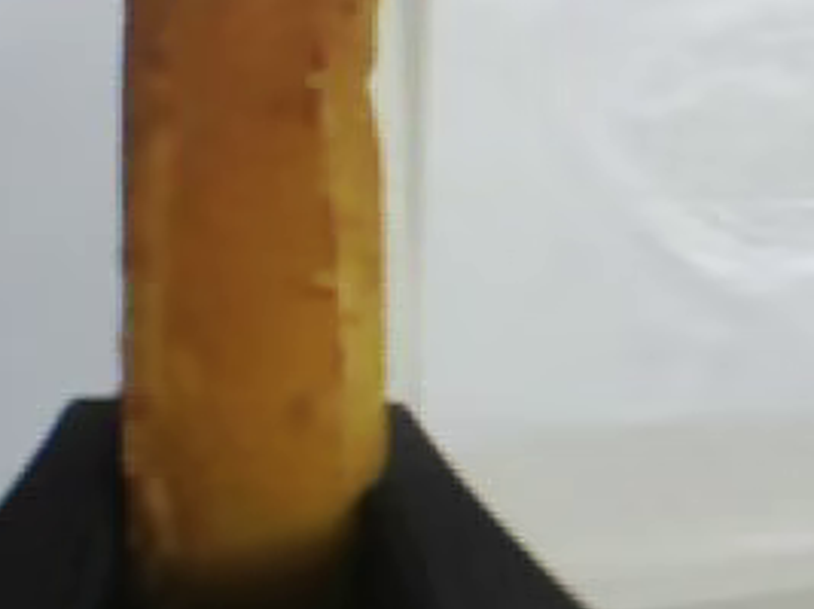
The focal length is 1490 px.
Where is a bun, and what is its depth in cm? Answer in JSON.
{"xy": [254, 239], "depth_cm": 9.9}
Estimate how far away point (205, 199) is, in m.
0.10
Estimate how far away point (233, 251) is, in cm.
9.9
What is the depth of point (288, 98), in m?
0.10
